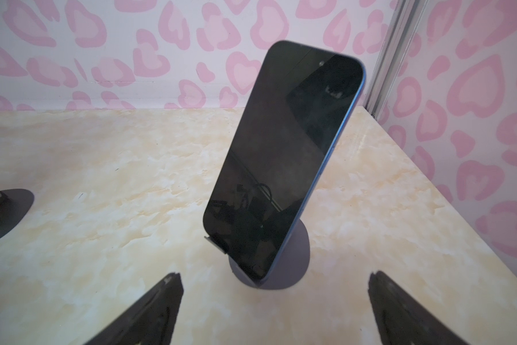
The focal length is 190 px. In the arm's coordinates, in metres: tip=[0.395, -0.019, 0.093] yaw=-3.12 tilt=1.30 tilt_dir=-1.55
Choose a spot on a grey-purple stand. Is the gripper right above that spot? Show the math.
Grey-purple stand: pixel (288, 272)
Spot straight below the gripper: (269, 328)
Gap right in the image: about 0.017 m
Gap up in the image: about 0.040 m
Image right, in the arm's axes = (cos(yaw), sin(yaw)) = (cos(-3.12), sin(-3.12)) = (-1.000, -0.022)
Image up, in the arm's axes = (-sin(yaw), cos(yaw)) = (0.022, -1.000)
Move = gap right * image right + gap up * image up = 0.017 * (-1.000, -0.022) + 0.040 * (0.022, -1.000) = (-0.016, -0.040) m
Goal = tip + move = (0.395, -0.019) + (-0.016, -0.040) = (0.379, -0.059) m
Distance to move = sqrt((-0.016)^2 + (-0.040)^2) = 0.043 m
Lined up (within 0.02 m)? 0.043 >= 0.02, so no
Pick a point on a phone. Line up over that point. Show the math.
Phone: pixel (309, 83)
Spot straight below the gripper: (269, 328)
Gap right in the image: about 0.022 m
Gap up in the image: about 0.089 m
Image right, in the arm's axes = (cos(yaw), sin(yaw)) = (cos(-3.12), sin(-3.12)) = (-1.000, -0.022)
Image up, in the arm's axes = (-sin(yaw), cos(yaw)) = (0.022, -1.000)
Move = gap right * image right + gap up * image up = 0.022 * (-1.000, -0.022) + 0.089 * (0.022, -1.000) = (-0.020, -0.089) m
Goal = tip + move = (0.395, -0.019) + (-0.020, -0.089) = (0.375, -0.108) m
Distance to move = sqrt((-0.020)^2 + (-0.089)^2) = 0.091 m
Lined up to begin with (within 0.02 m)? 0.091 >= 0.02, so no
